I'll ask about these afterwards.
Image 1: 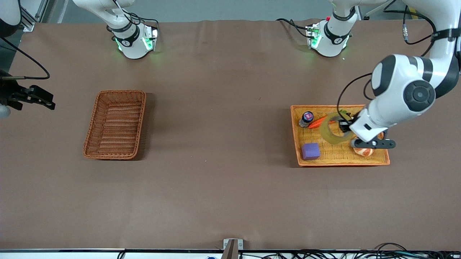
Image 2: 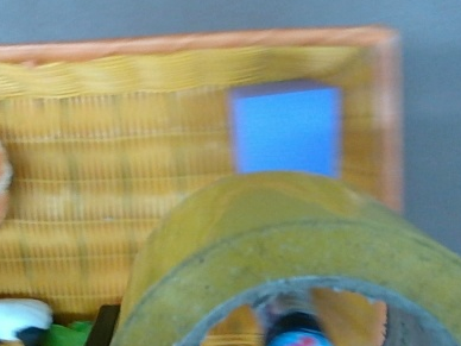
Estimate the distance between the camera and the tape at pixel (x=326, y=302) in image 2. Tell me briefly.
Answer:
Roughly 39 centimetres.
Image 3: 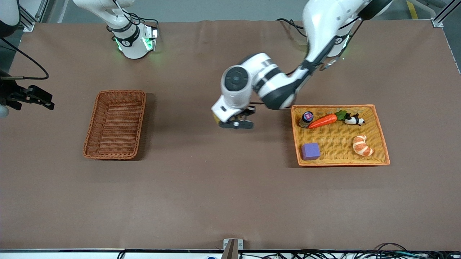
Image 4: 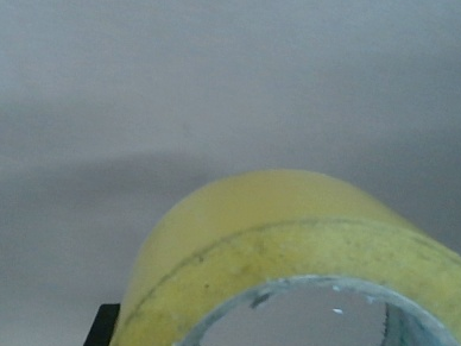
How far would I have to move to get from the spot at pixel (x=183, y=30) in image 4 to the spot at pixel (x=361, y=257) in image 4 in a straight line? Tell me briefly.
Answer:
approx 19 centimetres
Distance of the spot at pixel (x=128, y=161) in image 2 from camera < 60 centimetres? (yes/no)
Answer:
Yes.
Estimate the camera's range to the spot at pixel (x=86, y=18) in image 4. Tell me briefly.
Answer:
Maybe 26 centimetres.
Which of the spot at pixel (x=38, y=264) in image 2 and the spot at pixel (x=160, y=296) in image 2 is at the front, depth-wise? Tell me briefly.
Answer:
That would be the spot at pixel (x=160, y=296) in image 2.
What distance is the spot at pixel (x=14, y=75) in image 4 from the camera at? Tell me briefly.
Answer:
It's roughly 27 centimetres from the lens.
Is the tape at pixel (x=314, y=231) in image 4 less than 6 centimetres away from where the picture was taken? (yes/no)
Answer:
No.
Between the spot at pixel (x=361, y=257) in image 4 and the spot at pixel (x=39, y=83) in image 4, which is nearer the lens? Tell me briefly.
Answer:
Pretty sure it's the spot at pixel (x=361, y=257) in image 4.
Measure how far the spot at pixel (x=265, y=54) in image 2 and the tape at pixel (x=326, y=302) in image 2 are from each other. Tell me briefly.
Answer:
Around 21 centimetres, point to point.
